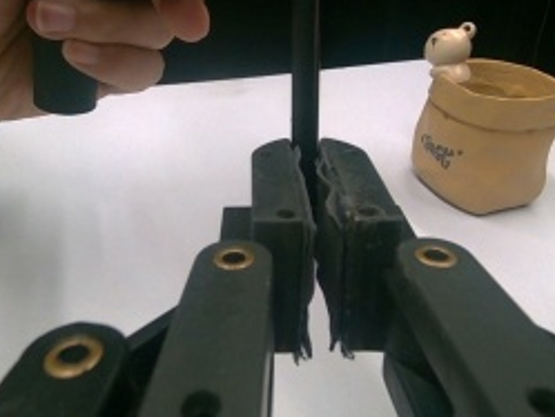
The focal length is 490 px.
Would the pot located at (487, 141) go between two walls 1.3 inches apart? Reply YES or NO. NO
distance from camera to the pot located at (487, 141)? roughly 27.6 centimeters
